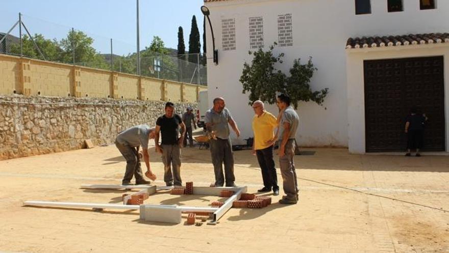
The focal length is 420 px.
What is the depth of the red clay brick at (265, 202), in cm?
683.6
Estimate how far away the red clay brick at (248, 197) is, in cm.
716.8
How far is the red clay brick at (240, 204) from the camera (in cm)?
674.2
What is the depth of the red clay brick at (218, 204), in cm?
659.4
